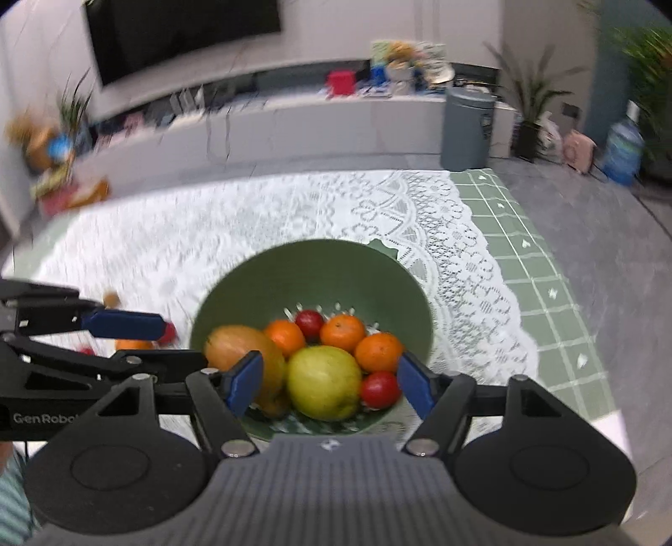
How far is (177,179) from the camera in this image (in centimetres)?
163.3

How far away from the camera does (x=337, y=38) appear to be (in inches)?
51.64

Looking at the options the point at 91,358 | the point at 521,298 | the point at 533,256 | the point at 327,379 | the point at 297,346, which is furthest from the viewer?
the point at 533,256

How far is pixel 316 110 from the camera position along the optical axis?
55.33 inches

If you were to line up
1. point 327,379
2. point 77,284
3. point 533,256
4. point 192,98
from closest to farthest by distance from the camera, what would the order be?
point 327,379
point 533,256
point 77,284
point 192,98

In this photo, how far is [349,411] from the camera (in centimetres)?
23.5

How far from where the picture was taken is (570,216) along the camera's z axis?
1.14 metres

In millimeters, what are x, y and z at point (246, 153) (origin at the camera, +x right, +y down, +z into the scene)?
(-458, -699, 1570)

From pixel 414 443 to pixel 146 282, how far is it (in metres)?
0.46

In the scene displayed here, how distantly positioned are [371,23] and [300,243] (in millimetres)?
1645

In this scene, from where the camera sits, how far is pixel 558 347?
28.3 cm

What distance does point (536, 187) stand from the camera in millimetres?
1308

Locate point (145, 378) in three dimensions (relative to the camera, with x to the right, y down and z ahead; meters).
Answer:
(-0.056, 0.029, 0.080)

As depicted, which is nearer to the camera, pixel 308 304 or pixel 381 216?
pixel 308 304

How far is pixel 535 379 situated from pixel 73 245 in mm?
853

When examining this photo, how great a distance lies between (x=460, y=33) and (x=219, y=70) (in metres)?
1.38

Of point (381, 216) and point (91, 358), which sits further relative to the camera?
point (381, 216)

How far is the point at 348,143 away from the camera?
1.53 metres

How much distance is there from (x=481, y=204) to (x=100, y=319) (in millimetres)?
533

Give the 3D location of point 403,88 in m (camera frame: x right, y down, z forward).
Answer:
(0.383, -1.022, 1.401)

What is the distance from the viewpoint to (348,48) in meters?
1.36

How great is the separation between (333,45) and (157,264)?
157.0 centimetres

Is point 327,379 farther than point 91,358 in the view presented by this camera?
Yes
